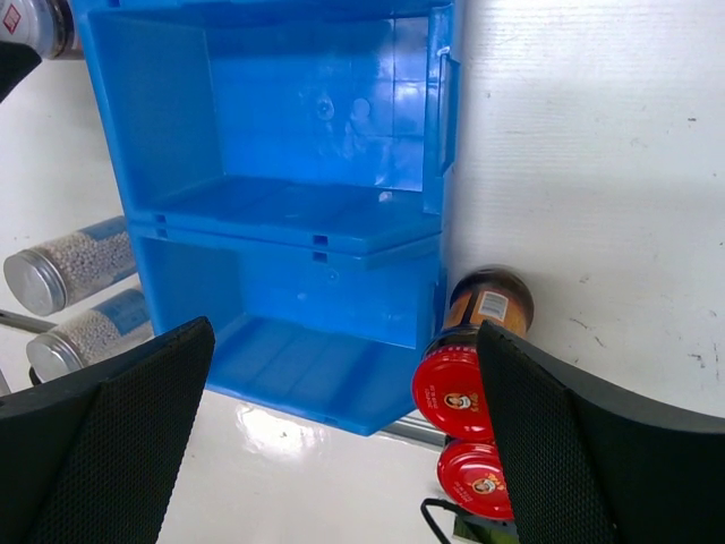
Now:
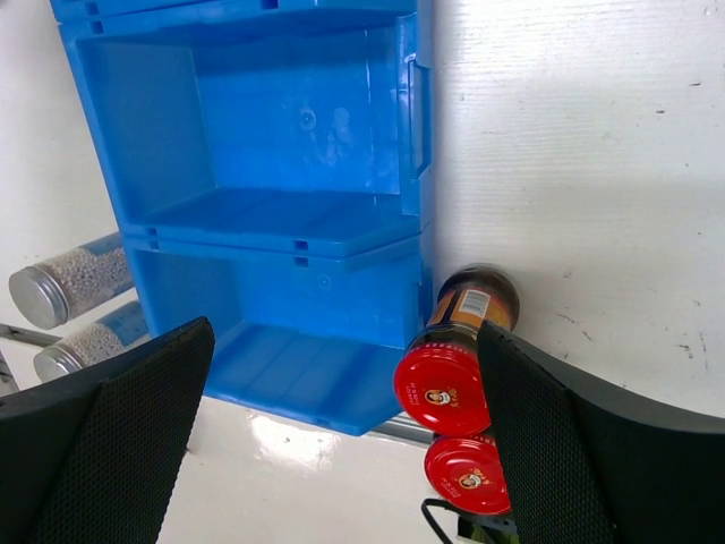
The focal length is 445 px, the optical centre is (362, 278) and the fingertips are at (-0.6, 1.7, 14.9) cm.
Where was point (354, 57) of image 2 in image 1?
[377, 46]
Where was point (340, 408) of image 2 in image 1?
[348, 407]
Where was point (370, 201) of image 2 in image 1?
[386, 196]
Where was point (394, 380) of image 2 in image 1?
[413, 382]
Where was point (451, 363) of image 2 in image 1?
[471, 367]
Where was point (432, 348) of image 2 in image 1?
[453, 351]
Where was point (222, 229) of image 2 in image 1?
[234, 219]
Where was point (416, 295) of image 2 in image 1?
[432, 295]
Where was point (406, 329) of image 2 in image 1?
[419, 329]
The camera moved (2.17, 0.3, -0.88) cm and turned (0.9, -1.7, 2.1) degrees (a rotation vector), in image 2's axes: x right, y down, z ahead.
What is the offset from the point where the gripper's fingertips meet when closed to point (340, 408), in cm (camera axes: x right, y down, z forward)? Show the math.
In image 1: (348, 407)
Lens distortion: small
Corrected for the turn = (348, 407) rotated by (-0.9, 1.7, -2.1) degrees = (366, 415)
Shift in x = 366 - 340 = 26 px
Pixels from centre = 366 - 362 = 4 px
Depth = (focal length * move right - pixels from centre * move ahead) / shift = (445 * 2.17 - 4 * (-0.88)) / 26 = (965.65 - (-3.52)) / 26 = 969.17 / 26 = 37.3 cm
Right of the camera = (x - centre x) * depth / focal length = (340 - 362) * 37.3 / 445 = -1.8 cm
Down from the camera = (y - centre y) * depth / focal length = (408 - 278) * 37.3 / 445 = 10.9 cm
Offset = (right, down, depth) - fingertips = (-1.8, 10.9, 37.3) - (-0.6, 1.7, 14.9) = (-1.2, 9.2, 22.4) cm
Between the fingers? no
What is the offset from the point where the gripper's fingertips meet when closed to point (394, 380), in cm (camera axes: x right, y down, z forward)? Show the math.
In image 1: (413, 382)
Lens distortion: small
Corrected for the turn = (413, 382) rotated by (-0.9, 1.7, -2.1) degrees = (431, 388)
Shift in x = 431 - 394 = 37 px
Pixels from centre = 431 - 362 = 69 px
Depth = (focal length * move right - pixels from centre * move ahead) / shift = (445 * 2.17 - 69 * (-0.88)) / 37 = (965.65 - (-60.72)) / 37 = 1026.37 / 37 = 27.7 cm
Right of the camera = (x - centre x) * depth / focal length = (394 - 362) * 27.7 / 445 = 2.0 cm
Down from the camera = (y - centre y) * depth / focal length = (380 - 278) * 27.7 / 445 = 6.3 cm
Offset = (right, down, depth) - fingertips = (2.0, 6.3, 27.7) - (-0.6, 1.7, 14.9) = (2.6, 4.6, 12.8) cm
Between the fingers? no
